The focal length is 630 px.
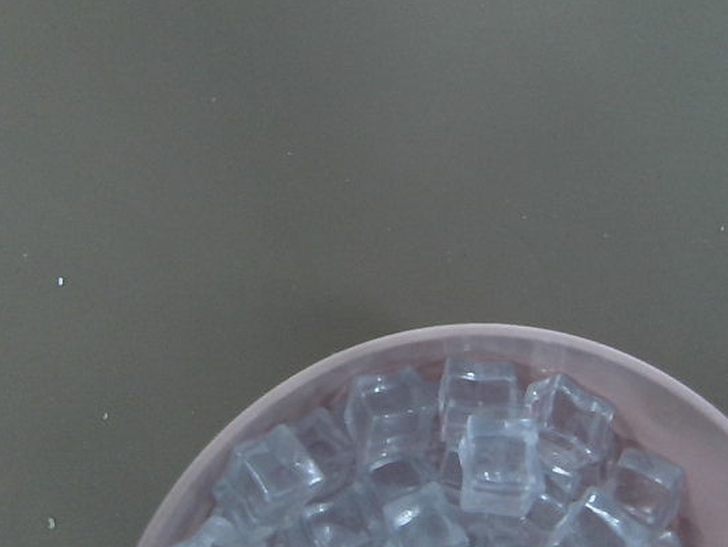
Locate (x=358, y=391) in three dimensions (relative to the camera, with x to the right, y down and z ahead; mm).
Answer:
(-2, 37, 201)

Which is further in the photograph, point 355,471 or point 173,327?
point 173,327

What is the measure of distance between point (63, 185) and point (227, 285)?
8.5 centimetres

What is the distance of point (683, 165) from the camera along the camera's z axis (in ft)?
0.906

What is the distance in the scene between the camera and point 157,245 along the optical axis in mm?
276

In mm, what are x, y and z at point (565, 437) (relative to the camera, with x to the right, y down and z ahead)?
(65, 53, 204)

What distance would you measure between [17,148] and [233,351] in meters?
0.131

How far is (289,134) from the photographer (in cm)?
28.1

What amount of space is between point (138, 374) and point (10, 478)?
0.065m

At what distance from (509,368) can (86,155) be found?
0.665 feet

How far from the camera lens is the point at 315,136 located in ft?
0.920

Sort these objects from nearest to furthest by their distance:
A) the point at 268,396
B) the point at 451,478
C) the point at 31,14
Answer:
the point at 268,396, the point at 451,478, the point at 31,14

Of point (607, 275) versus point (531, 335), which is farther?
point (607, 275)

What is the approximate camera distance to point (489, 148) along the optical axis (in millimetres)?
279

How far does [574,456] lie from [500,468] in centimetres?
2.7

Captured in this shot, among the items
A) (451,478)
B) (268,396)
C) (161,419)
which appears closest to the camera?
(268,396)

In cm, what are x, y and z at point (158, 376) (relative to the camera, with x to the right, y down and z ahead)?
(-8.6, 4.3, 26.9)

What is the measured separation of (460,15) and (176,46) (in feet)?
0.426

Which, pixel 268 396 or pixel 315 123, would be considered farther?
pixel 315 123

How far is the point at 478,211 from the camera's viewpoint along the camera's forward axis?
0.903 ft

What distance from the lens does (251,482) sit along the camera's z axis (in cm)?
17.8

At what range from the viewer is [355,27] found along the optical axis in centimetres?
28.6

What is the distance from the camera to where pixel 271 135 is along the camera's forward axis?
0.921 ft
